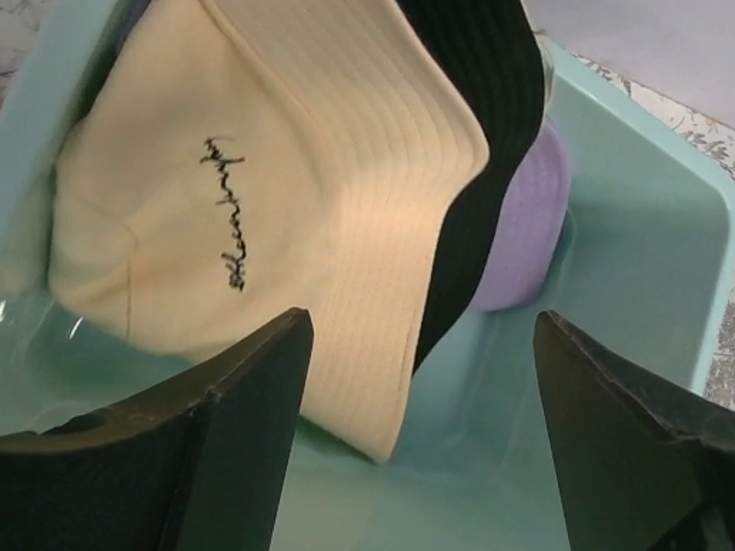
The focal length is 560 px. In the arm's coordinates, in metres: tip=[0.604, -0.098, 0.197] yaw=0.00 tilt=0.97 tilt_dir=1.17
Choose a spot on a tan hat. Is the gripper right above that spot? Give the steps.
Tan hat: pixel (274, 150)
Going straight down, the gripper lands at: (285, 285)
Error right in the picture ≈ -0.018 m
Error up in the picture ≈ 0.055 m
Picture right, in the arm's axes = (cos(yaw), sin(yaw)) = (cos(0.00), sin(0.00)) = (1.000, 0.000)
Picture up, in the arm's axes = (-sin(yaw), cos(yaw)) = (0.000, 1.000)
Move = error right × picture right + error up × picture up = -0.018 × (1.000, 0.000) + 0.055 × (0.000, 1.000) = (-0.018, 0.055) m
Goal = tip + move = (0.604, -0.098) + (-0.018, 0.055) = (0.586, -0.043) m
Length of the move = √((-0.018)² + 0.055²) = 0.058 m
Lined up (within 0.02 m)? 0.058 ≥ 0.02, so no
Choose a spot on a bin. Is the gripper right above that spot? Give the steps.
Bin: pixel (461, 510)
Going straight down, the gripper lands at: (285, 285)
Error right in the picture ≈ 0.086 m
Error up in the picture ≈ -0.120 m
Picture right, in the arm's axes = (cos(yaw), sin(yaw)) = (cos(0.00), sin(0.00)) = (1.000, 0.000)
Picture up, in the arm's axes = (-sin(yaw), cos(yaw)) = (0.000, 1.000)
Move = error right × picture right + error up × picture up = 0.086 × (1.000, 0.000) + (-0.120) × (0.000, 1.000) = (0.086, -0.120) m
Goal = tip + move = (0.604, -0.098) + (0.086, -0.120) = (0.690, -0.218) m
Length of the move = √(0.086² + (-0.120)²) = 0.148 m
Lined up (within 0.02 m)? 0.148 ≥ 0.02, so no
